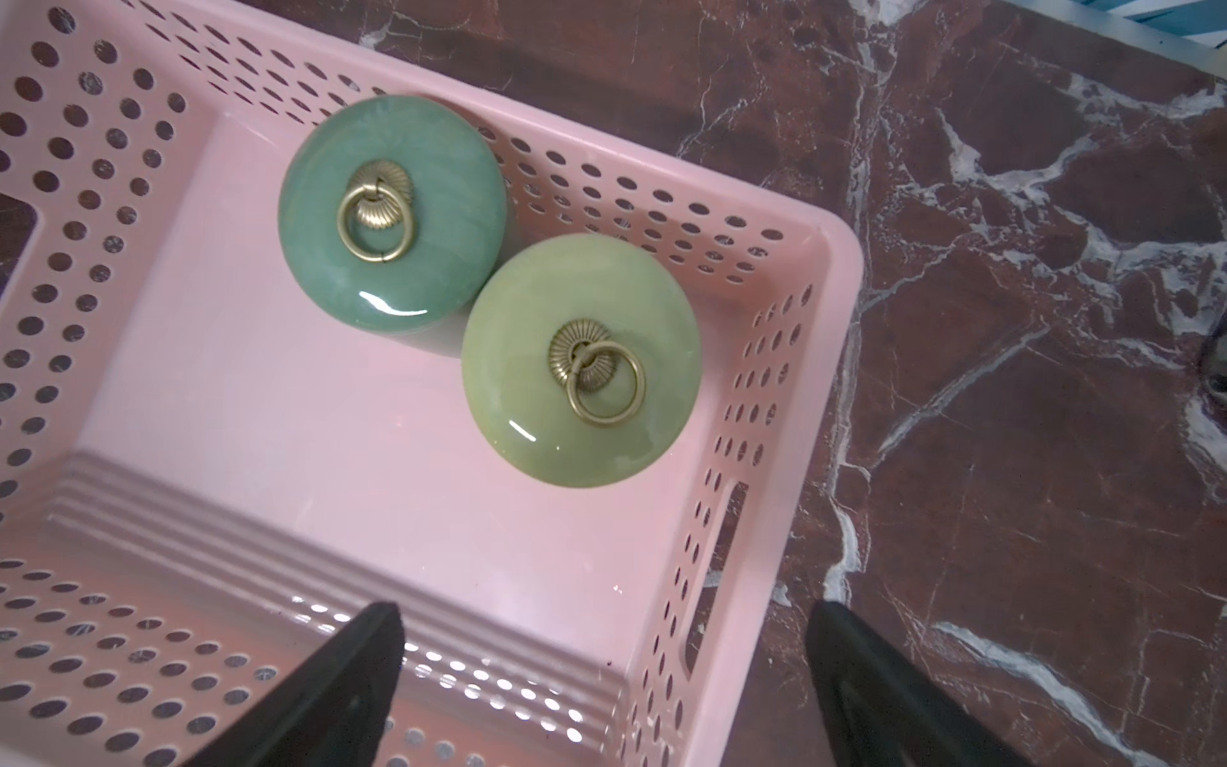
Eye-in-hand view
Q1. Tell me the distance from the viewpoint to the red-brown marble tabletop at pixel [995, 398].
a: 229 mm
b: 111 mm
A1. a

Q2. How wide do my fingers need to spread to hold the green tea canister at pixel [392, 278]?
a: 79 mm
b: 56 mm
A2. a

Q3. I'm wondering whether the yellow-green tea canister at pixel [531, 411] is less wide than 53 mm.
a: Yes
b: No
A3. b

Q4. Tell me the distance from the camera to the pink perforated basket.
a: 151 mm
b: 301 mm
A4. a

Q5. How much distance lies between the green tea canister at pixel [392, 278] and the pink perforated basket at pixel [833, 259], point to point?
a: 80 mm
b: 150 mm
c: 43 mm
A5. b

